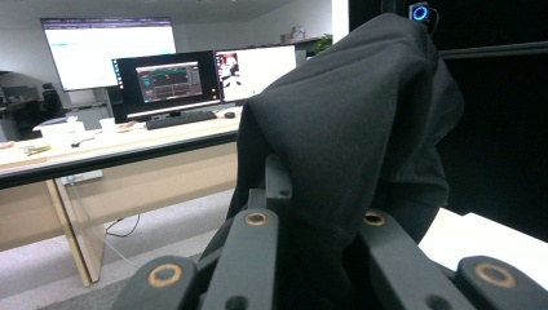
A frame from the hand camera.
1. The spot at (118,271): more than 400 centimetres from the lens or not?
No
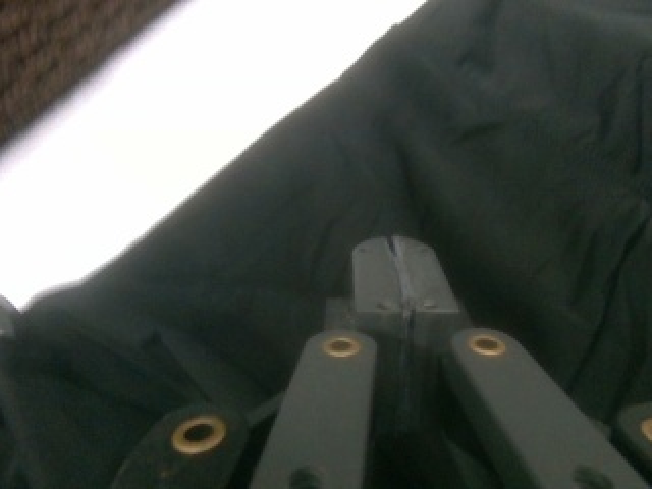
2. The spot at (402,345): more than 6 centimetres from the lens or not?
Yes
